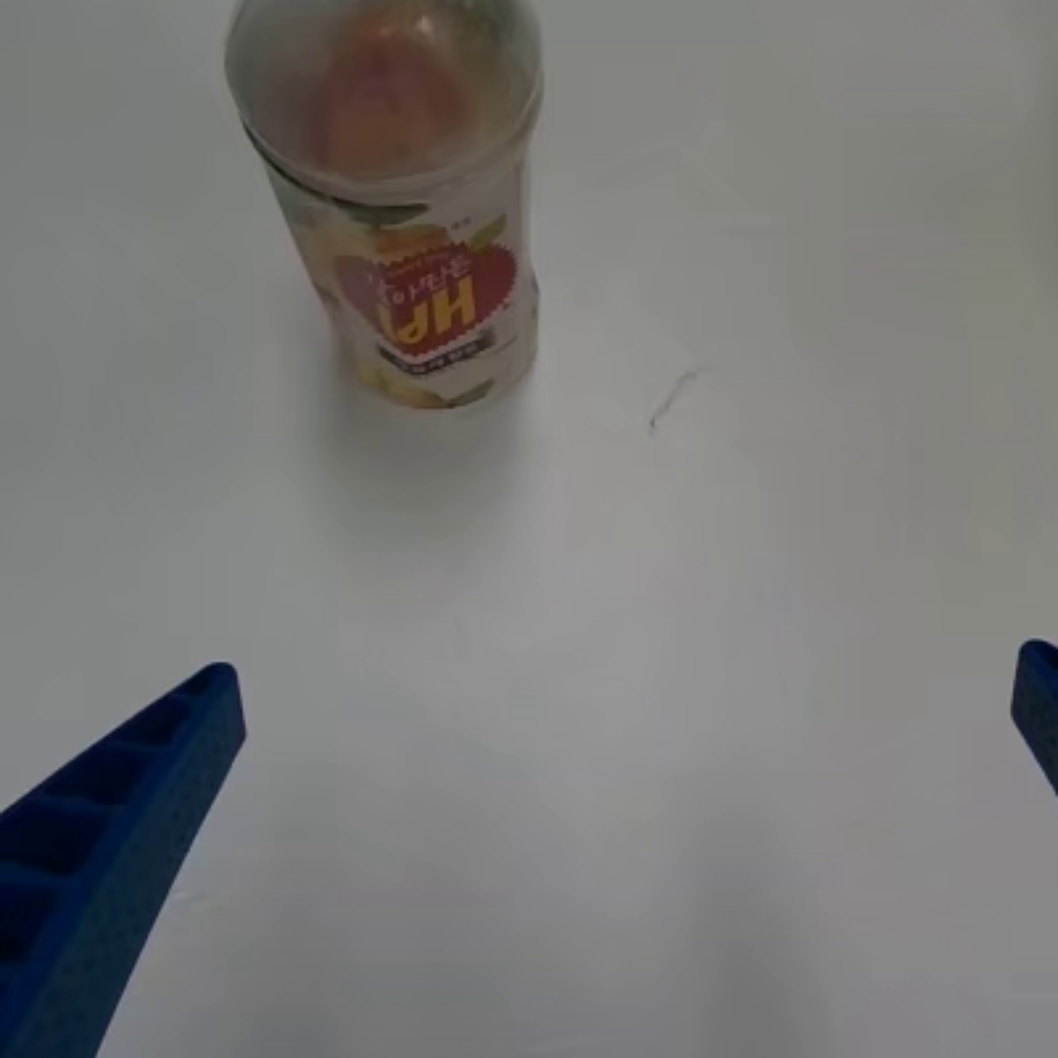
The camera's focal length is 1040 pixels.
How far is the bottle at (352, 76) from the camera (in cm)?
21.1
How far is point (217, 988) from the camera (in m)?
0.269
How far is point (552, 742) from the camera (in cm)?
30.5
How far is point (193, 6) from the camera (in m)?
0.388
